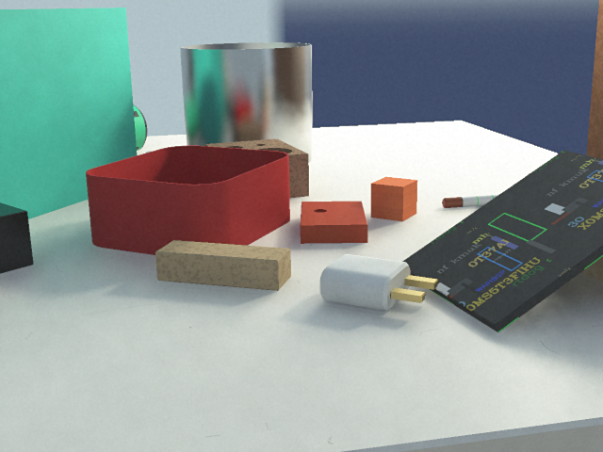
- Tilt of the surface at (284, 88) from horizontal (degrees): 90 degrees
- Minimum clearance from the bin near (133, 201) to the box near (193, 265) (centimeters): 1.7 cm
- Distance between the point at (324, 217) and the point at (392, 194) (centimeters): 6.5 cm
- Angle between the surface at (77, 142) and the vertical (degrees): 0 degrees
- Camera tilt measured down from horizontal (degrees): 16 degrees
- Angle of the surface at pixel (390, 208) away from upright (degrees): 0 degrees
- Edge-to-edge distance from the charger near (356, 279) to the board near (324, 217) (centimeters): 7.9 cm
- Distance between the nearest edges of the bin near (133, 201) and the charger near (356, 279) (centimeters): 9.3 cm
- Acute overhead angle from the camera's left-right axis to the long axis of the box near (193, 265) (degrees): 16 degrees
